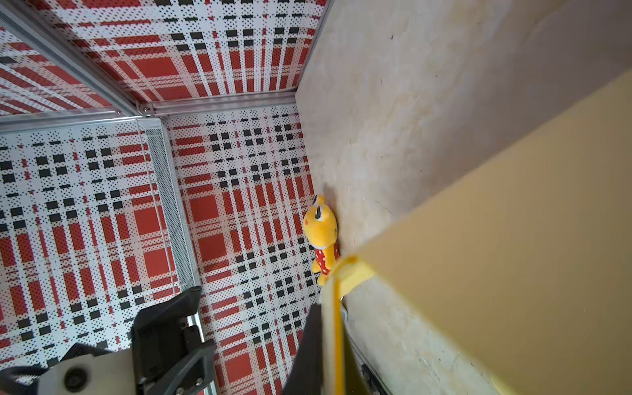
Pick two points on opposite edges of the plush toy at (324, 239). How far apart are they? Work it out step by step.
Actual size ~ 6.6 cm
Edges: (310, 242), (336, 237)
Size in the image = sqrt((336 - 310)**2 + (242 - 237)**2) = 26 px
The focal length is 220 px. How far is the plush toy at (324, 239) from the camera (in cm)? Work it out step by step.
Distance = focal length * actual size / size in the image = 220 * 6.6 / 26 = 55.8 cm
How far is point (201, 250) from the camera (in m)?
0.67
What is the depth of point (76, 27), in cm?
36.0
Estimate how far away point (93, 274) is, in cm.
59.4
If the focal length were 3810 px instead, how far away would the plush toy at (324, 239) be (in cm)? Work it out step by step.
Distance = focal length * actual size / size in the image = 3810 * 6.6 / 26 = 967.2 cm
